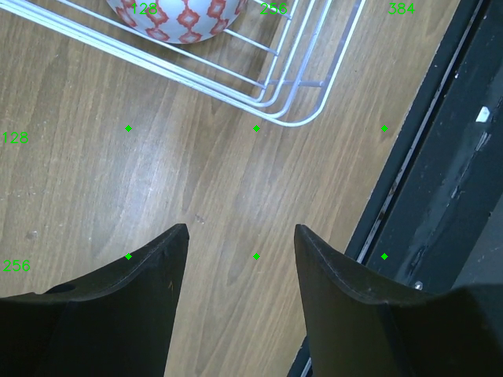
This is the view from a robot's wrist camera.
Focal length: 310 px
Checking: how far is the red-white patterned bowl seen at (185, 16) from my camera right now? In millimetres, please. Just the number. 202
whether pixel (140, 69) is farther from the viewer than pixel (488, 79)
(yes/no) no
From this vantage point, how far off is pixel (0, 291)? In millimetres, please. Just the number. 288
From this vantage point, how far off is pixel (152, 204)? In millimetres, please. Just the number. 292
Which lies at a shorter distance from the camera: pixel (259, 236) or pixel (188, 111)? pixel (188, 111)
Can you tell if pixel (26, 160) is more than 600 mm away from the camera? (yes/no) no
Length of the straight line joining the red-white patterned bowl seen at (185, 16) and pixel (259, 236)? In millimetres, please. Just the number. 207
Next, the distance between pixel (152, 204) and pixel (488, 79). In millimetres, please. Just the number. 365
